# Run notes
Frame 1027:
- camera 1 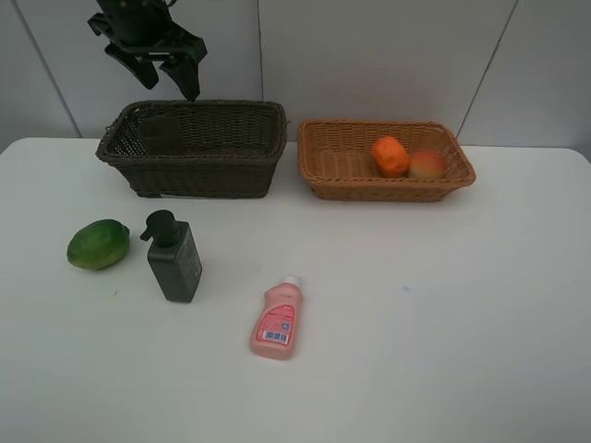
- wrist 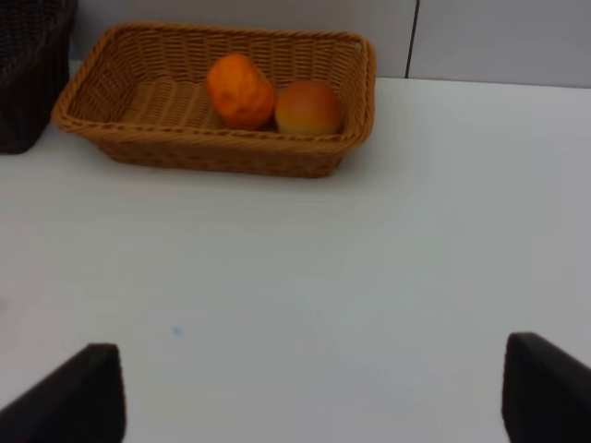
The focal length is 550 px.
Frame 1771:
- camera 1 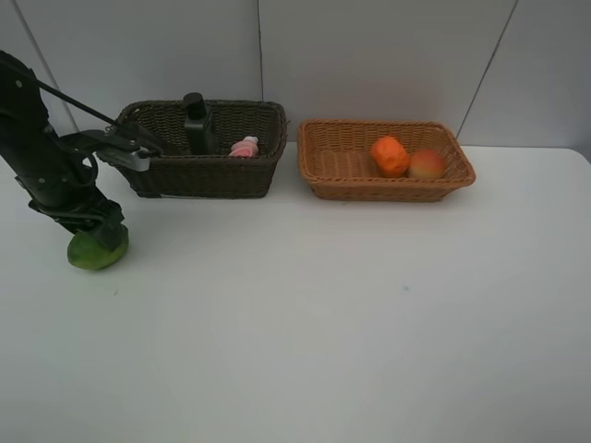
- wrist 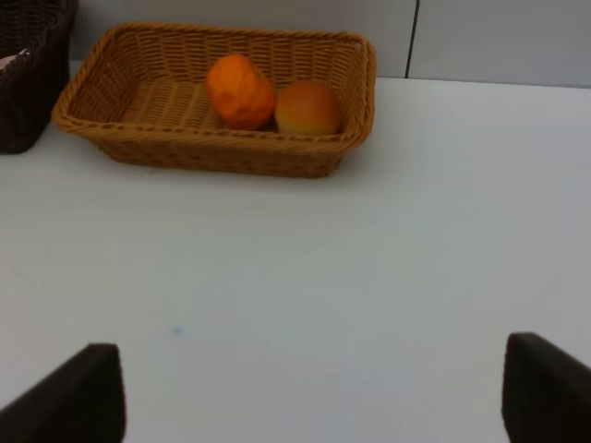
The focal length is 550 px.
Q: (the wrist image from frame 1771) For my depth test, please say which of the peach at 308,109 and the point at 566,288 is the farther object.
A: Measured from the camera, the farther of the peach at 308,109 and the point at 566,288 is the peach at 308,109.
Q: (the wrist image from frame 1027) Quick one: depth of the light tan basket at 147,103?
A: The range from the camera to the light tan basket at 147,103 is 57.6 centimetres.
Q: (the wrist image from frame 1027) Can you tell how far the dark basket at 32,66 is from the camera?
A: From where the picture was taken, the dark basket at 32,66 is about 49.6 centimetres away.
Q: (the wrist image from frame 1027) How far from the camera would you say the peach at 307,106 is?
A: Looking through the camera, the peach at 307,106 is about 49.1 centimetres away.
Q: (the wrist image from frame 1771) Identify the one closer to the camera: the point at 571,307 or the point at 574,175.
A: For the point at 571,307 versus the point at 574,175, closer to the camera is the point at 571,307.
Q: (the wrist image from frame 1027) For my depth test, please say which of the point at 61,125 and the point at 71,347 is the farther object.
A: Between the point at 61,125 and the point at 71,347, the object deeper in the scene is the point at 61,125.
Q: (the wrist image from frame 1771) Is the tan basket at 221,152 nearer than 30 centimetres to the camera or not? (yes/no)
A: No.
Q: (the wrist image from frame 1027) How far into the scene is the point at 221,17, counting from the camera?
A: The estimated depth of the point at 221,17 from the camera is 59.5 centimetres.
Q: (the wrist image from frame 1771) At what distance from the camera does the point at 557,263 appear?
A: The camera sees the point at 557,263 at a depth of 42.7 centimetres.
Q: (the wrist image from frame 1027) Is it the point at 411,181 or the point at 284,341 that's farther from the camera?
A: When the point at 411,181 and the point at 284,341 are compared by camera distance, the farther is the point at 411,181.
